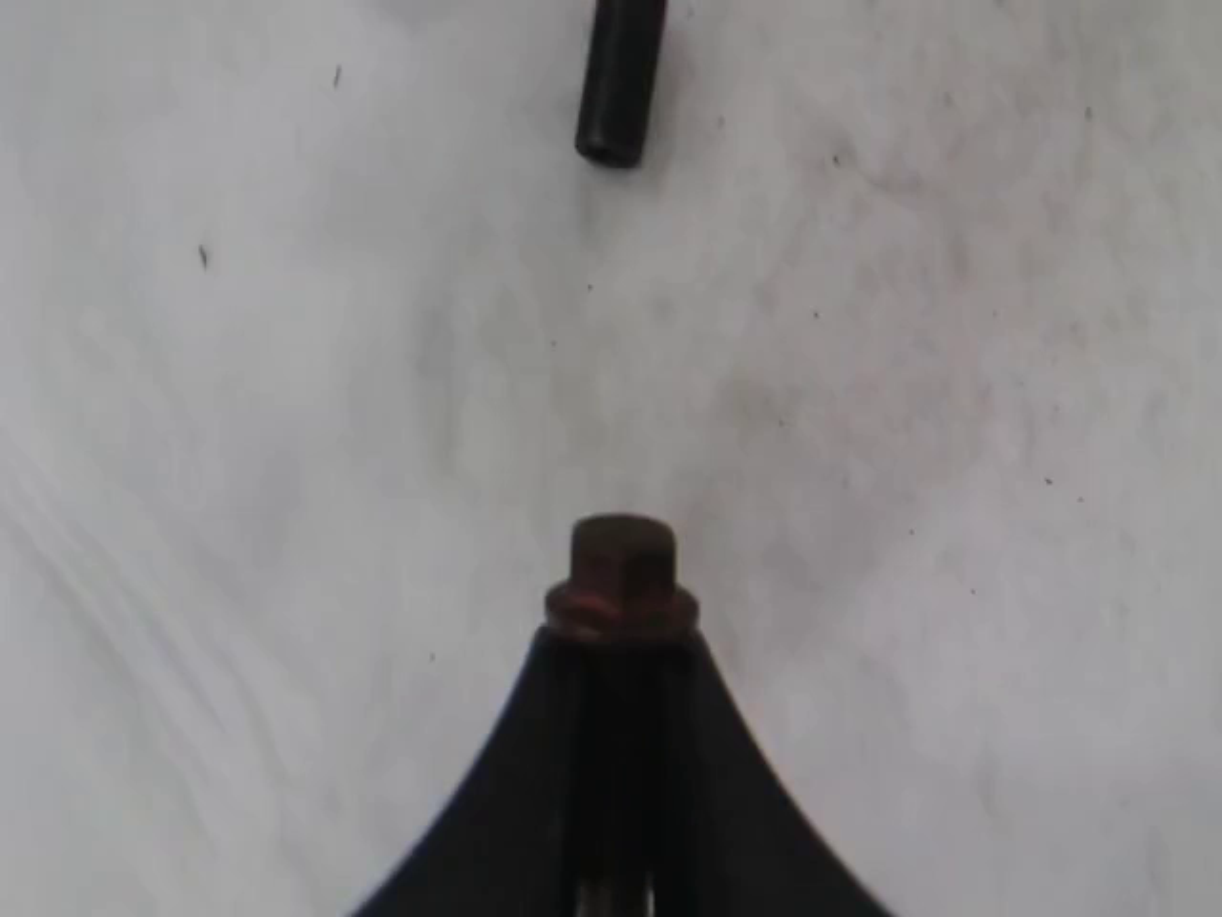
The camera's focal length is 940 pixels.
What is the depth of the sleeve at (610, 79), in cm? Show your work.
Physical size ~ 1.5 cm
Opposite edges: (585, 75), (653, 86)
Size in the image = sqrt((653 - 585)**2 + (86 - 75)**2) = 69 px
Distance from the camera = focal length * physical size / size in the image = 940 * 1.5 / 69 = 20.4 cm
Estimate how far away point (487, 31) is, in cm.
20.8
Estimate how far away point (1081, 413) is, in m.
0.23
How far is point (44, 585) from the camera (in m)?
0.21
